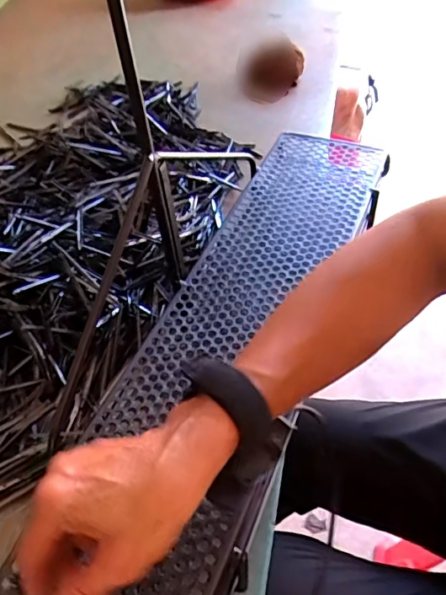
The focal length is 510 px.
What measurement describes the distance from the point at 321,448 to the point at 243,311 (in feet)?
0.558

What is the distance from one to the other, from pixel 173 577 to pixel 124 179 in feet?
1.516

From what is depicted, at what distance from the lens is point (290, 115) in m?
0.839

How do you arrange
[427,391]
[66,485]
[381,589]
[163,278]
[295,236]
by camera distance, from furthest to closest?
[427,391] > [295,236] > [163,278] > [381,589] > [66,485]

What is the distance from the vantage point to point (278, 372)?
0.298 meters

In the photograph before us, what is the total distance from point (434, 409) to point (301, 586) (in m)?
0.221

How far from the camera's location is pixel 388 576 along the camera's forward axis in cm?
48.1

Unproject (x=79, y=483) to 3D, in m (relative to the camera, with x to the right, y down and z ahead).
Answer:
(-0.074, 0.095, 0.261)

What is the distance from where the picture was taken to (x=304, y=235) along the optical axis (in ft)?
2.218

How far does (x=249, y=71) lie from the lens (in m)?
0.899

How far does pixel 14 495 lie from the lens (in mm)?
458

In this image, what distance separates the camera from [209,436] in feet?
0.909

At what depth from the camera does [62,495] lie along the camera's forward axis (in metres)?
0.258

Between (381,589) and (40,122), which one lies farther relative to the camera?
(40,122)

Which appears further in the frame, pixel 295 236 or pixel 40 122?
pixel 40 122

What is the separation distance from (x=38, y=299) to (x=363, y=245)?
34.1cm

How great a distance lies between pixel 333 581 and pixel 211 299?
0.896ft

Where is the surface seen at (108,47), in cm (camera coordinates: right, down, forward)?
(-22.7, -49.2, 97.2)

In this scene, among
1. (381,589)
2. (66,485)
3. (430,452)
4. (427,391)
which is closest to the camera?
(66,485)

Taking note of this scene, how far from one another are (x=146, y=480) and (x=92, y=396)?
25.6 cm

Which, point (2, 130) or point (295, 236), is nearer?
point (295, 236)

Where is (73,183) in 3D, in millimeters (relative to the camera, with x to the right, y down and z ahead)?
(-187, -143, 621)

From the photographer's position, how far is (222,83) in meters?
0.905
